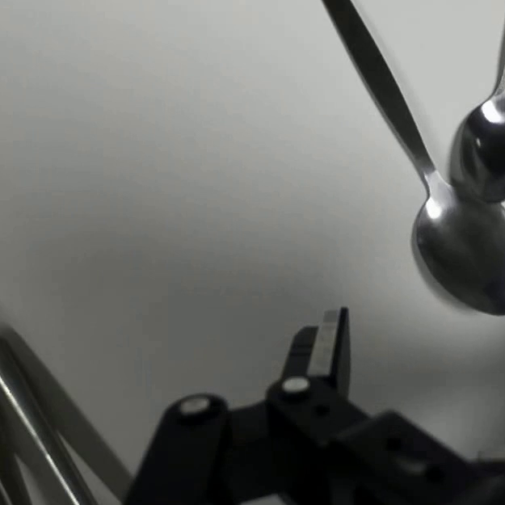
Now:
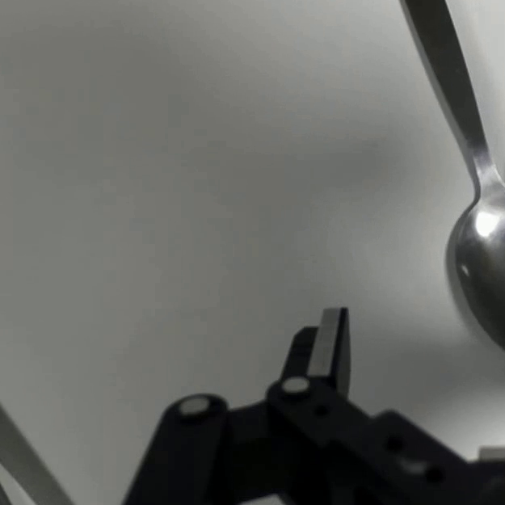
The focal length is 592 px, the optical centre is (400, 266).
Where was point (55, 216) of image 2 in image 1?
[113, 250]
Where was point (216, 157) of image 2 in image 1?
[232, 192]
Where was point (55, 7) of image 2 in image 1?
[107, 99]
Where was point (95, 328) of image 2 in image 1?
[147, 333]
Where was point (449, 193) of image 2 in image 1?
[407, 197]
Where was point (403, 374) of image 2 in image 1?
[388, 340]
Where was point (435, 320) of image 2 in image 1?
[408, 294]
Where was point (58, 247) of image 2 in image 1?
[116, 274]
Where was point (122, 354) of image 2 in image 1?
[169, 351]
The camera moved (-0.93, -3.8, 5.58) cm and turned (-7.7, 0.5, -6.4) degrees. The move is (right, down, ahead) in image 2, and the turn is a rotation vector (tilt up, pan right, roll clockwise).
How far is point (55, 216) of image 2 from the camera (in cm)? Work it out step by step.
In image 1: (113, 250)
Lens distortion: small
Corrected for the turn = (113, 250) rotated by (7.7, -0.5, 6.4) degrees = (110, 136)
Disparity in y = 136 - 216 = -80 px
Pixels from centre = 136 - 266 = -130 px
Depth = (focal length * move down - pixels from centre * move ahead) / disparity = (592 * (-3.8) - (-130) * 5.58) / (-80) = (-2249.6 - (-725.4)) / (-80) = -1524.2 / (-80) = 19.1 cm
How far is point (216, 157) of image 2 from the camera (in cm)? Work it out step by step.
In image 1: (232, 192)
Lens distortion: small
Corrected for the turn = (232, 192) rotated by (7.7, -0.5, 6.4) degrees = (236, 90)
Disparity in y = 90 - 157 = -67 px
Pixels from centre = 90 - 266 = -176 px
Depth = (focal length * move down - pixels from centre * move ahead) / disparity = (592 * (-3.8) - (-176) * 5.58) / (-67) = (-2249.6 - (-982.08)) / (-67) = -1267.52 / (-67) = 18.9 cm
